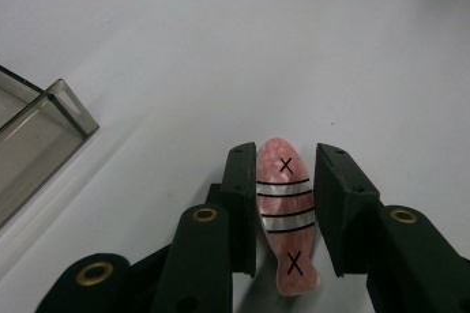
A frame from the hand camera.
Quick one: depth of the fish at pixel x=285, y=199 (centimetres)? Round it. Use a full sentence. Looking through the camera, the fish at pixel x=285, y=199 is about 9 centimetres away.
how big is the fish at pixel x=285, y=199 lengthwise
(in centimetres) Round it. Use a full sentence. The estimate for the length of the fish at pixel x=285, y=199 is 5 centimetres.
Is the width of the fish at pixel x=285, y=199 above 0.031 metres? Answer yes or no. no
